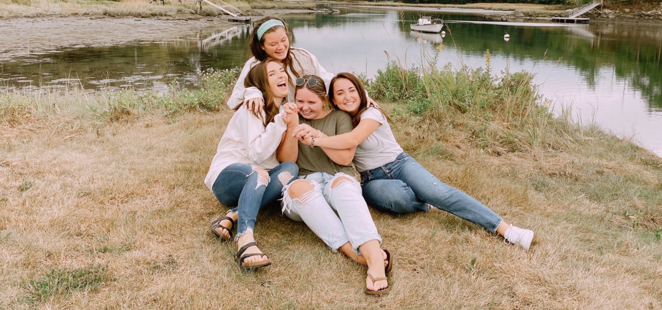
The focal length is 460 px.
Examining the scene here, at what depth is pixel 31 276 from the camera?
2.57 meters

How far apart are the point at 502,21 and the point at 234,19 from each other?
2699 cm

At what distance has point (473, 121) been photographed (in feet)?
19.9

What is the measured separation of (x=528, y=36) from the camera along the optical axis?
29.6 m

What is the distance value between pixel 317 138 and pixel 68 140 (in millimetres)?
3572

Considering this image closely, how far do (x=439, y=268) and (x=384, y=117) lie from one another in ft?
3.78

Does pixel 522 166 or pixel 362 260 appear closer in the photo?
pixel 362 260

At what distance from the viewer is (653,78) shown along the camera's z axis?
1527cm

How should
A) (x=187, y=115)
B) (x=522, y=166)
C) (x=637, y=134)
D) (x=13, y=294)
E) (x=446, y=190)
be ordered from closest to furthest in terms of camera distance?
(x=13, y=294) < (x=446, y=190) < (x=522, y=166) < (x=187, y=115) < (x=637, y=134)

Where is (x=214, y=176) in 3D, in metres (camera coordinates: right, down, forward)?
(-0.83, 0.16, 3.29)

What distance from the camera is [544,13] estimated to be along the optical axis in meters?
51.8

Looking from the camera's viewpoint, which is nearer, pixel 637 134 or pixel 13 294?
pixel 13 294

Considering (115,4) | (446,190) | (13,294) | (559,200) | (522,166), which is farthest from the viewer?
(115,4)

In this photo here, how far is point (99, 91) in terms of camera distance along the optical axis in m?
10.4

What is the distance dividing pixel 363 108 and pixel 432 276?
4.21ft

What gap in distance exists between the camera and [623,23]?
1670 inches

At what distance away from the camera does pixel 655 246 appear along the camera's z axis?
319cm

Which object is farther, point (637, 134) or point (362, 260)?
point (637, 134)

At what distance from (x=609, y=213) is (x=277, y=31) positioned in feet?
10.2

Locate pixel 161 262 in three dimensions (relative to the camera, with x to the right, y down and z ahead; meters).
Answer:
(-1.04, 0.66, 2.82)

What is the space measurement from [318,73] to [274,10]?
2058 inches

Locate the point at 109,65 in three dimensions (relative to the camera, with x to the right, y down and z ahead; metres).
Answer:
(-7.08, -2.86, 14.74)

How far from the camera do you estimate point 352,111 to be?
11.0 feet
